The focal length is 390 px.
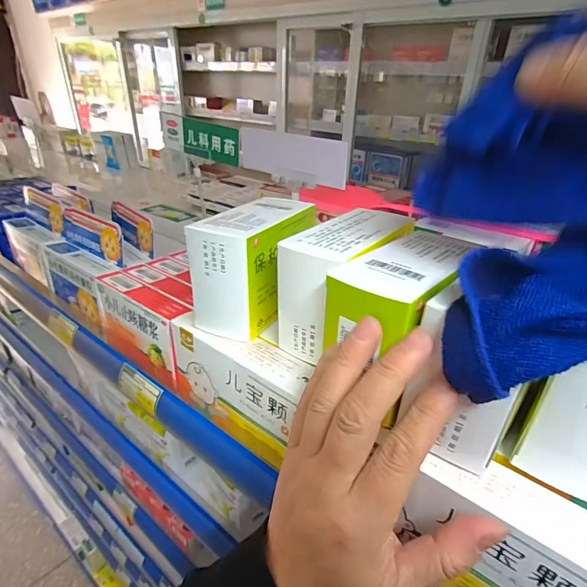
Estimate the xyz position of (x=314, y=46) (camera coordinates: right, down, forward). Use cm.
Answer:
(9.3, -104.2, 178.8)

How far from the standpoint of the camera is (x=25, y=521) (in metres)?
1.492

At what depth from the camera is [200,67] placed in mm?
2452

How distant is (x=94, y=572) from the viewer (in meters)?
1.257

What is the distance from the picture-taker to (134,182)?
1.475 m

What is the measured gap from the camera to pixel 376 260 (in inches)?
9.87

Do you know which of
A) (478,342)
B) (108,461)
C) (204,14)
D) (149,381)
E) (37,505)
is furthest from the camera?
(204,14)

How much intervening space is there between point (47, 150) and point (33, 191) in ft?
5.153

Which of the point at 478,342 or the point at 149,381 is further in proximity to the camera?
the point at 149,381

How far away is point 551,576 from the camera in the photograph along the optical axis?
178 mm

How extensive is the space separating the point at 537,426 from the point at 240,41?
2.790 meters

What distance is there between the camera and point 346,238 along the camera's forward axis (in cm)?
28.7

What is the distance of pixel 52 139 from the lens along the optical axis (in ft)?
6.013

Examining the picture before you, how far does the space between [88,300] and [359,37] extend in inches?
61.53

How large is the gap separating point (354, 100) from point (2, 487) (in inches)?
87.32

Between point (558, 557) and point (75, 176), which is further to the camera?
point (75, 176)

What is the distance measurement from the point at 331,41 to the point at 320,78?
0.135 meters

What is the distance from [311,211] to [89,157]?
5.138ft

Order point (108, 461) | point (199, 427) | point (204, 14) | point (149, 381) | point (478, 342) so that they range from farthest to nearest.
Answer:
1. point (204, 14)
2. point (108, 461)
3. point (149, 381)
4. point (199, 427)
5. point (478, 342)

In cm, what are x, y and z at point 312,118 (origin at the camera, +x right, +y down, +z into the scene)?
(8.9, -79.7, 190.3)

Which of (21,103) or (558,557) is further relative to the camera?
(21,103)

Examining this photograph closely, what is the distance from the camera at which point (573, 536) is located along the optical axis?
180 millimetres

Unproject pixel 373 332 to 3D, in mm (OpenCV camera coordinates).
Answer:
(42, 21, 202)
